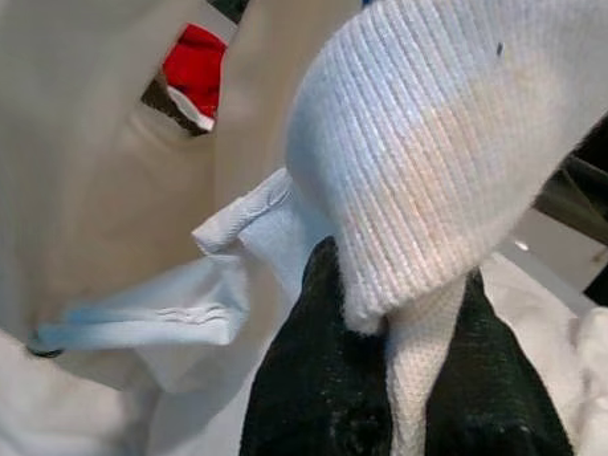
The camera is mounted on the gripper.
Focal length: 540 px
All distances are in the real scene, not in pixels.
Straight-line distance, the point at <311, 261> to the point at <315, 285>?
Answer:
0.9 cm
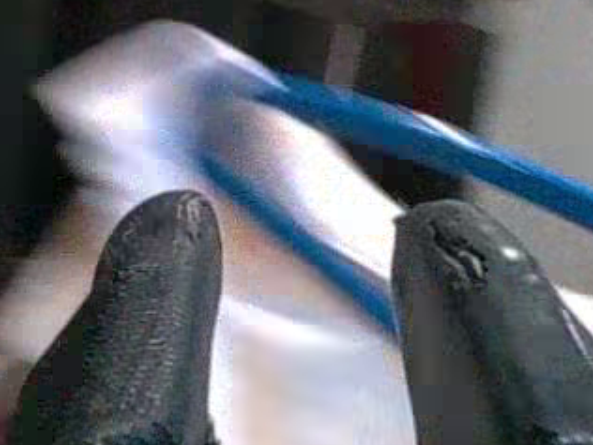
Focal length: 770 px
Straight-line distance, the point at <167, 342> to the point at <479, 241>?
A. 7.4 cm B. 3.5 cm
Answer:
B.
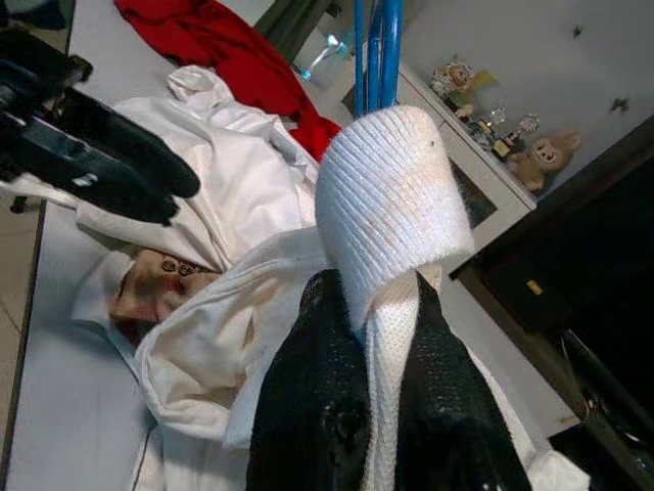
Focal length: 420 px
Straight-line distance, the point at <386, 346> to the point at <366, 225>?
Answer:
1.8 cm
